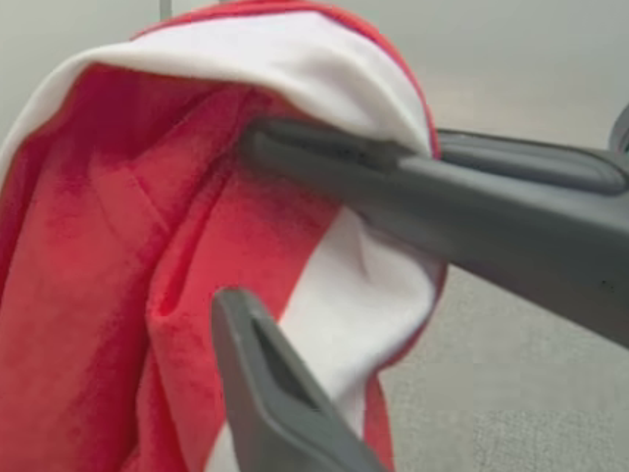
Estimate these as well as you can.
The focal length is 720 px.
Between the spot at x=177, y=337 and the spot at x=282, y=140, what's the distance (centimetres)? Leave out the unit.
4.3
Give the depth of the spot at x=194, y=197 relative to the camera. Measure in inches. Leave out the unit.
5.7
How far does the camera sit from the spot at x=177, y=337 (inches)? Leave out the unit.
5.2
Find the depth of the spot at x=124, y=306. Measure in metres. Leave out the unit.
0.140
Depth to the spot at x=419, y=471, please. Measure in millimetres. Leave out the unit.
372
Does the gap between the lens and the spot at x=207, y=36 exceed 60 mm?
Yes.
